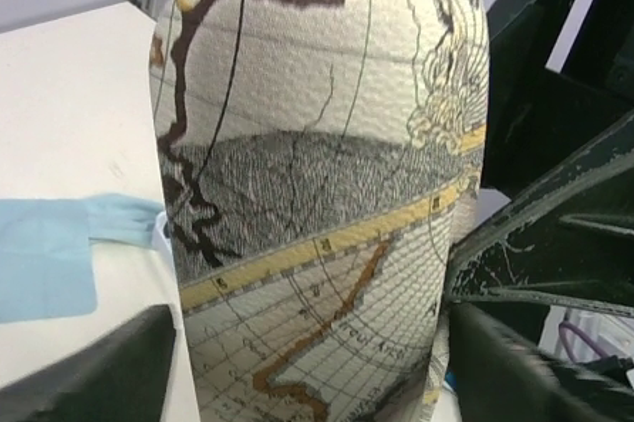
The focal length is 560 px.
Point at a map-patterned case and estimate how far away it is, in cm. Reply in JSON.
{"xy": [319, 67], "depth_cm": 9.4}
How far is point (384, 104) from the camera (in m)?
0.097
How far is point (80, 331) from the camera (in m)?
0.455
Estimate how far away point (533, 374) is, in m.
0.094
